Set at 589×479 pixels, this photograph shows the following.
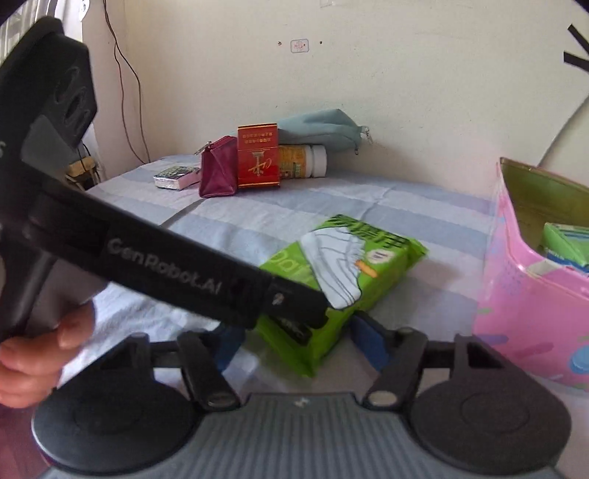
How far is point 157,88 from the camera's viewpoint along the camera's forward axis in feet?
1.787

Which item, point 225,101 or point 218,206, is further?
point 225,101

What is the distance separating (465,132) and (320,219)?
0.252m

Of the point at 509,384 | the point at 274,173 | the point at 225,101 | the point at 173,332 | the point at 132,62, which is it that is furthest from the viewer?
the point at 132,62

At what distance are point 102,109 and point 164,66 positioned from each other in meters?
0.233

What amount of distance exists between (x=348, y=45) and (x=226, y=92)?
0.264 m

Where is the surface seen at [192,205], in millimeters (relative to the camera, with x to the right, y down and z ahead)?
(-140, -66, 334)

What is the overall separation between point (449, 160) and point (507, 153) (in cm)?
9.4

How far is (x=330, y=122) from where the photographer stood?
1.108 feet

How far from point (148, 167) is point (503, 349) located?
688mm

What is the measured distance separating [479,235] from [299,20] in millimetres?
411

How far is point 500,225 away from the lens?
0.154 meters

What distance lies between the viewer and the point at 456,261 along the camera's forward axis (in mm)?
208

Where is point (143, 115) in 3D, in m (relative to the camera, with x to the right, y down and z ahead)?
(-0.453, -0.403, 0.620)

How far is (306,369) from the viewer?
0.443 ft

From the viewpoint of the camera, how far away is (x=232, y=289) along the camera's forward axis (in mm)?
90

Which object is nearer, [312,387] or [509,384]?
[509,384]

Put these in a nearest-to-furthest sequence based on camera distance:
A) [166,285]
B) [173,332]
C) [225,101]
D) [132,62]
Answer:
[166,285] < [173,332] < [225,101] < [132,62]

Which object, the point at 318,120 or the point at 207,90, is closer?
the point at 318,120

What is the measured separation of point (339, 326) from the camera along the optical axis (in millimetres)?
141

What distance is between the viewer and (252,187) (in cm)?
36.9

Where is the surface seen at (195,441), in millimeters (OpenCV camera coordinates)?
(-21, 37, 42)

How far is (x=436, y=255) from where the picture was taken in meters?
0.218
